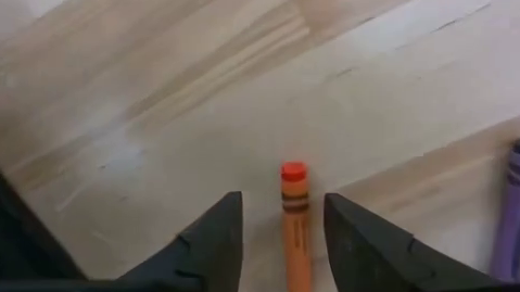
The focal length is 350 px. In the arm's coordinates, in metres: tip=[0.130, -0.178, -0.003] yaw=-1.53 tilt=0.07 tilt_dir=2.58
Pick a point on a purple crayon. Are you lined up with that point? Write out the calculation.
Purple crayon: pixel (519, 205)
Where the gripper would land: (285, 206)
Offset right in the picture: about 0.069 m
Offset up in the picture: about 0.003 m
Picture right, in the arm's axes = (cos(yaw), sin(yaw)) = (cos(-1.53), sin(-1.53)) = (0.041, -0.999)
Picture up, in the arm's axes = (-sin(yaw), cos(yaw)) = (0.999, 0.041)
Move = offset right * picture right + offset up * picture up = 0.069 * (0.041, -0.999) + 0.003 * (0.999, 0.041) = (0.006, -0.069) m
New position = tip + move = (0.130, -0.178) + (0.006, -0.069) = (0.136, -0.247) m
Distance to move = sqrt(0.006^2 + (-0.069)^2) = 0.069 m
Lined up (within 0.02 m)? 0.069 >= 0.02, so no
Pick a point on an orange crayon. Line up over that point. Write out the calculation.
Orange crayon: pixel (294, 243)
Where the gripper would land: (285, 206)
Offset right in the picture: about 0.003 m
Offset up in the picture: about -0.014 m
Picture right, in the arm's axes = (cos(yaw), sin(yaw)) = (cos(-1.53), sin(-1.53)) = (0.041, -0.999)
Picture up, in the arm's axes = (-sin(yaw), cos(yaw)) = (0.999, 0.041)
Move = offset right * picture right + offset up * picture up = 0.003 * (0.041, -0.999) + (-0.014) * (0.999, 0.041) = (-0.014, -0.004) m
New position = tip + move = (0.130, -0.178) + (-0.014, -0.004) = (0.116, -0.182) m
Distance to move = sqrt((-0.014)^2 + (-0.004)^2) = 0.015 m
Already lined up (within 0.02 m)? 0.015 < 0.02, so yes
